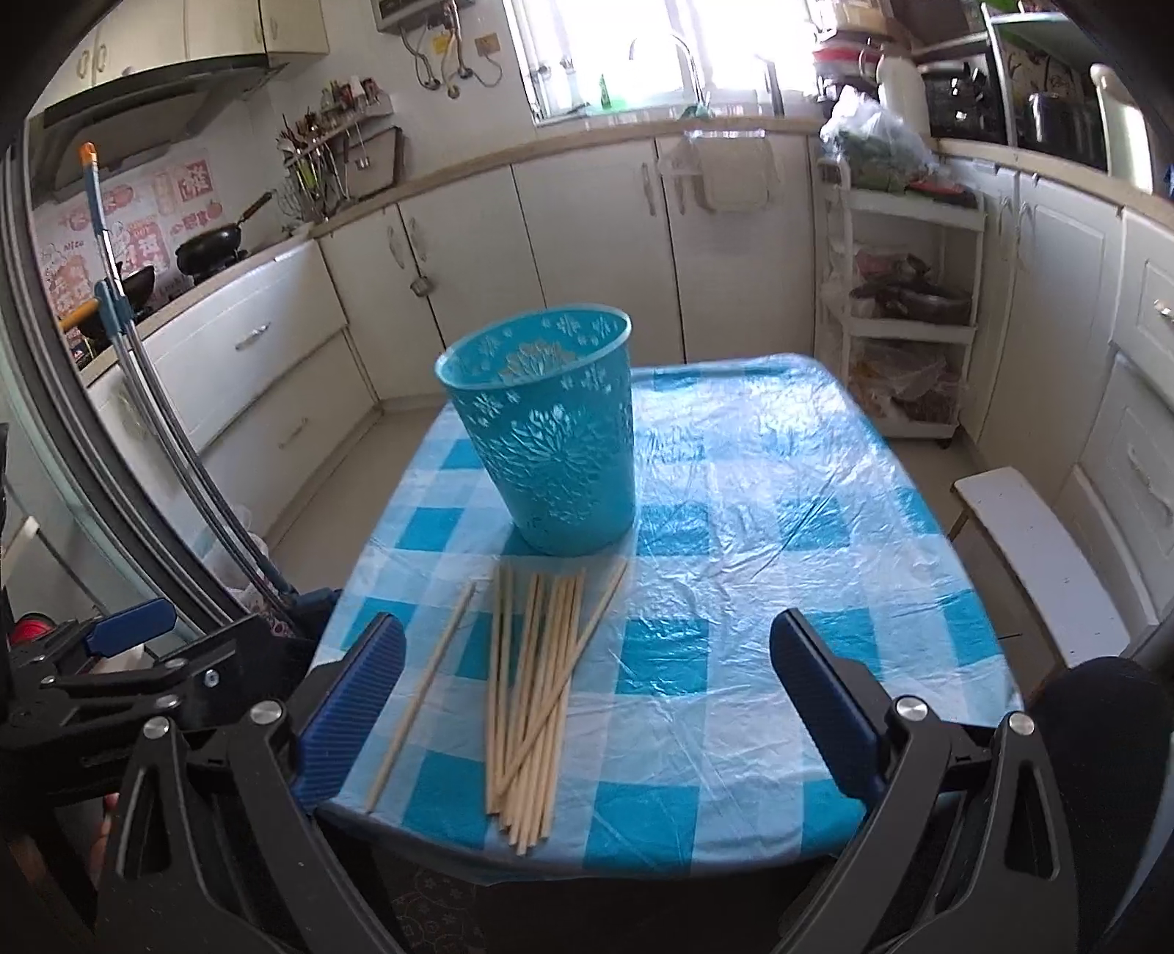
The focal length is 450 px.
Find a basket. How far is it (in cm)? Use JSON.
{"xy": [540, 389], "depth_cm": 24.4}
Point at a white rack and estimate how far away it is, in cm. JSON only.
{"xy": [841, 200], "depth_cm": 63.5}
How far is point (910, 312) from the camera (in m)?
0.722
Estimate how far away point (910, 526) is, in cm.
28.3
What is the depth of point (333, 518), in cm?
117.1
